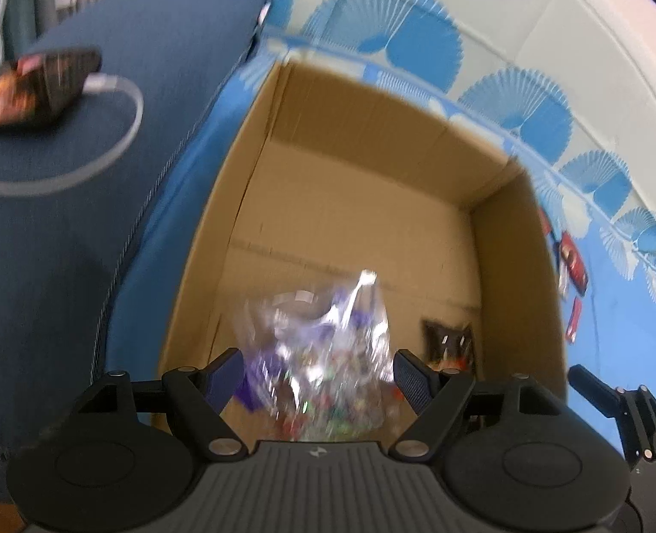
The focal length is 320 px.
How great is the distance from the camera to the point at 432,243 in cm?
33.7

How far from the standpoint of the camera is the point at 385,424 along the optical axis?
0.23 meters

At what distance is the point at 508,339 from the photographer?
0.26m

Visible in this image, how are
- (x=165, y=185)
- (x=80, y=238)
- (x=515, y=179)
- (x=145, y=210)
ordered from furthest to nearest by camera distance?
(x=515, y=179) > (x=165, y=185) > (x=145, y=210) > (x=80, y=238)

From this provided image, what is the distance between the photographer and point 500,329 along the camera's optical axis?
0.905 feet

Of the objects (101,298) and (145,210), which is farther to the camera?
(145,210)

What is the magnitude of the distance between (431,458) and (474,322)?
0.942 ft

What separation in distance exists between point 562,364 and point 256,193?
1.017 feet

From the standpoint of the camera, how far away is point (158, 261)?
251mm

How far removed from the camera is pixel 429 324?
28.6cm

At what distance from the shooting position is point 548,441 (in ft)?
0.16

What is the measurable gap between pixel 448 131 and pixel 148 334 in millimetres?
328

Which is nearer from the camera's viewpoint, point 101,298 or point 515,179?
point 101,298

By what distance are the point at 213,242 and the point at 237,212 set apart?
0.290 feet

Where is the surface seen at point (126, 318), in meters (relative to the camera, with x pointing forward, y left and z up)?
(0.218, 0.162, -0.041)

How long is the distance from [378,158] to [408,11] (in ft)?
0.99

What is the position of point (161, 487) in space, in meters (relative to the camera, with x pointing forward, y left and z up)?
(0.042, 0.031, -0.040)

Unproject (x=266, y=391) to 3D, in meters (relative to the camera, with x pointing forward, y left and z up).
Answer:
(0.208, 0.043, -0.087)

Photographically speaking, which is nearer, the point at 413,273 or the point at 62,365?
the point at 62,365

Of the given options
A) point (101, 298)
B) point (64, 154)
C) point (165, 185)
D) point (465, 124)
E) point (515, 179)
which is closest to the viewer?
point (64, 154)

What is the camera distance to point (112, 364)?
197mm

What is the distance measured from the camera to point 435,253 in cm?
33.3

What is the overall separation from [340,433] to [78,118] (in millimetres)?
283
